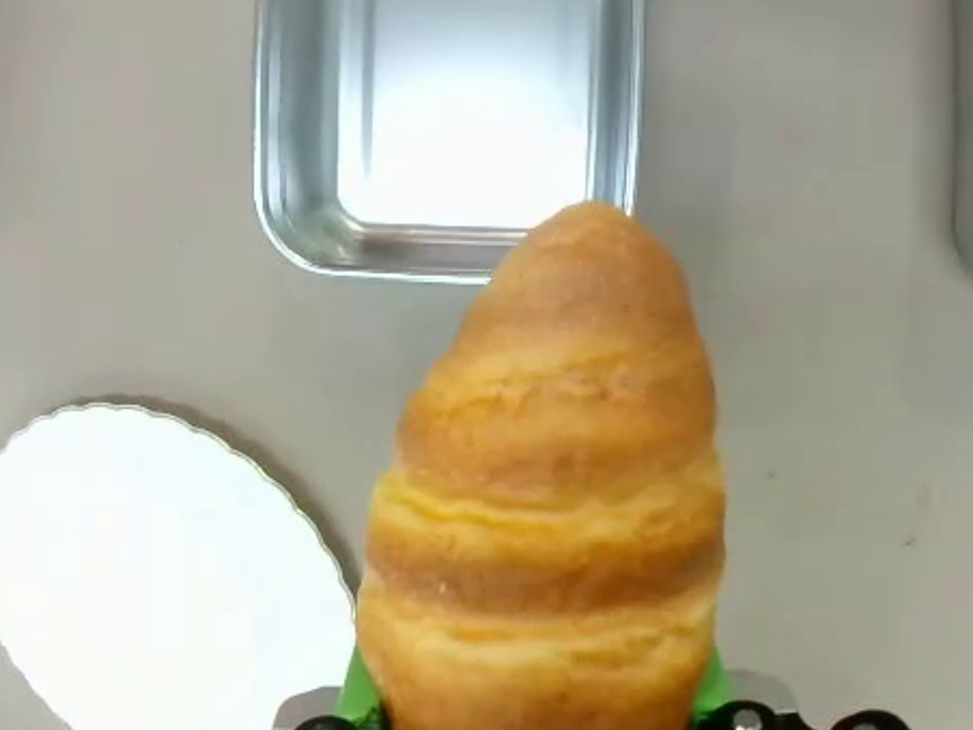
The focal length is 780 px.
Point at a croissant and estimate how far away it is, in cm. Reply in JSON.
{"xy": [547, 537], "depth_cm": 10.5}
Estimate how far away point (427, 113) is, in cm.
28.9
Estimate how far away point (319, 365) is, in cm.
32.3
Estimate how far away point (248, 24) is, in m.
0.28
